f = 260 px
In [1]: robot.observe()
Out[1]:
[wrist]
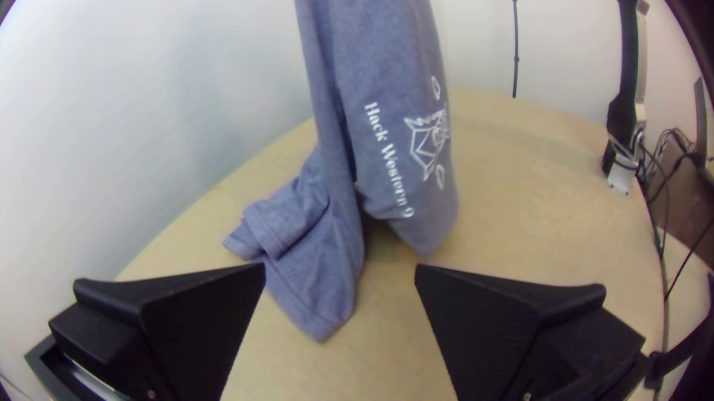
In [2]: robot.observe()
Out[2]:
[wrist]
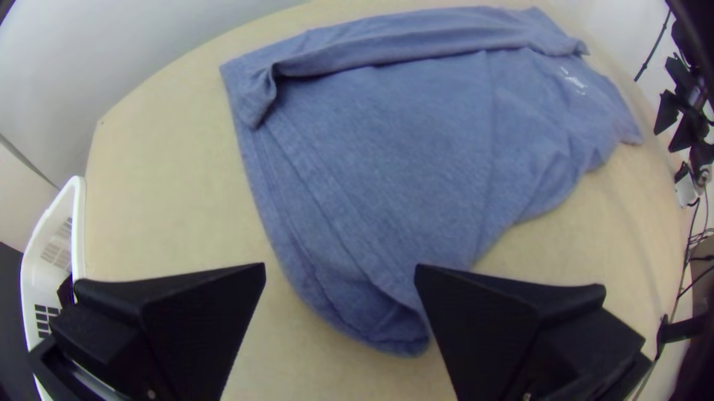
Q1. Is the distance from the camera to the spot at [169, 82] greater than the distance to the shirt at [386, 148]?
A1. yes

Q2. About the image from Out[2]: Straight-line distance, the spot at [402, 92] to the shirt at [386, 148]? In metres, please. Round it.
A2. 0.07 metres

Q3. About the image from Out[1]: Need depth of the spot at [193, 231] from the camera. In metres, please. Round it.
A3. 0.36 metres

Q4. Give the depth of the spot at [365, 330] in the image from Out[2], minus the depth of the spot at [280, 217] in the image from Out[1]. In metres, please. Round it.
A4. -0.17 metres

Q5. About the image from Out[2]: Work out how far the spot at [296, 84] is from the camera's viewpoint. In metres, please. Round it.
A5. 0.23 metres

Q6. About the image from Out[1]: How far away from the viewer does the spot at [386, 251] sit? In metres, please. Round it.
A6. 0.27 metres

